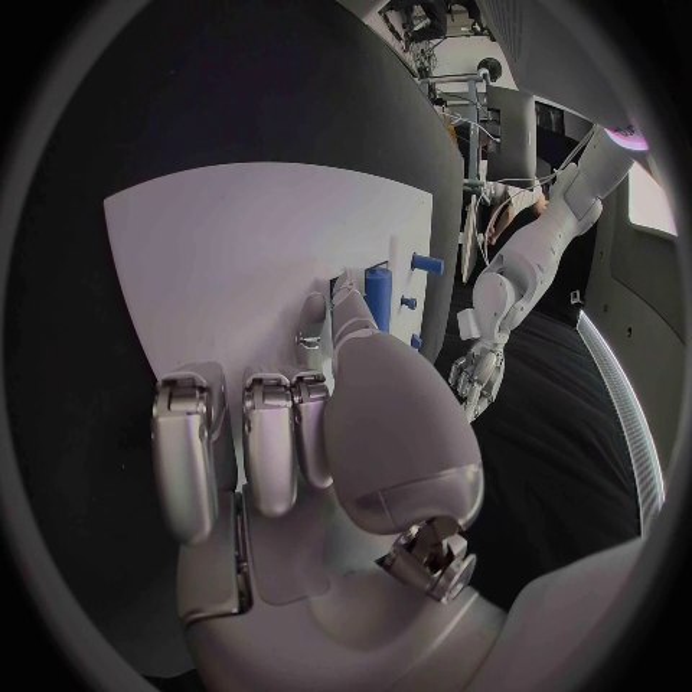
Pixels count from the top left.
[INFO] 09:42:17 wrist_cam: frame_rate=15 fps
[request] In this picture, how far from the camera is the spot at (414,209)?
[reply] 0.228 m.
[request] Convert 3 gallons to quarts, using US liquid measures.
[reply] 12 quarts
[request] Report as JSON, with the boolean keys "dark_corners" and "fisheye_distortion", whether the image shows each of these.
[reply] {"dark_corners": true, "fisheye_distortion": true}
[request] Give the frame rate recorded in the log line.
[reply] 15 fps
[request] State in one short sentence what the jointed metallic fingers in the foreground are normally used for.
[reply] They are normally used for gripping and handling objects.
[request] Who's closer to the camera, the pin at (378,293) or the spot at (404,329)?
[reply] The pin at (378,293).
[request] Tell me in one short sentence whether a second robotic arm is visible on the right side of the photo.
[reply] Yes, a second robotic arm is visible on the right.
